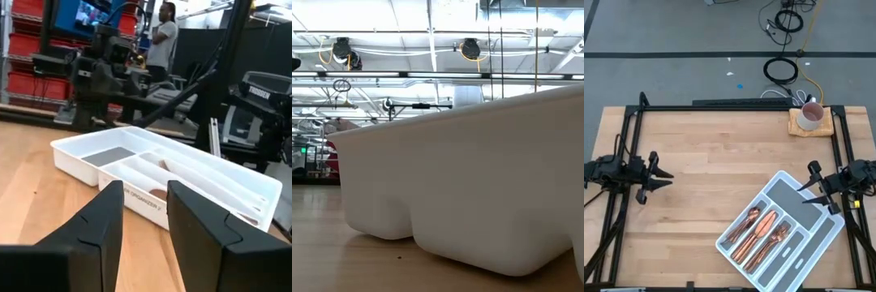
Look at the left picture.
Moving straight along its axis, the tool tip reaches the level of the tray at (168,174) after 0.358 m.
To line up with the tray at (168,174), the gripper must shift right.
